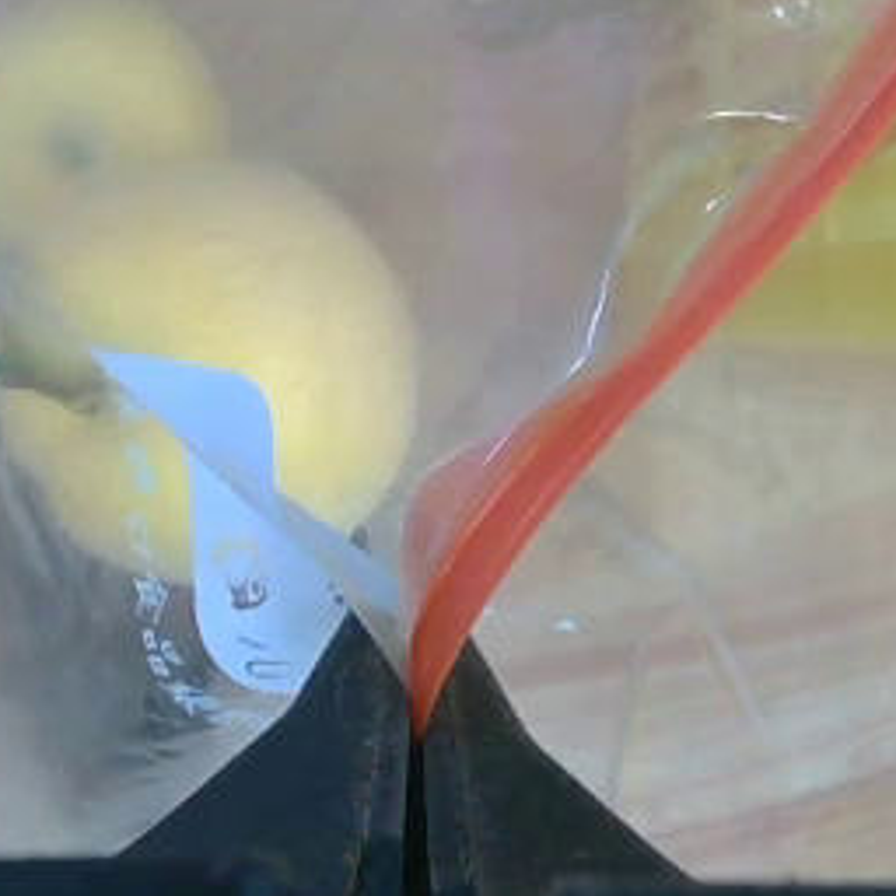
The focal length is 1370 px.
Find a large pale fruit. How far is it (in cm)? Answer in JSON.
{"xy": [85, 89], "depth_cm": 33.4}
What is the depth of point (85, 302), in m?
0.309
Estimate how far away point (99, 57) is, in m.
0.337
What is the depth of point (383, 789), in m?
0.095
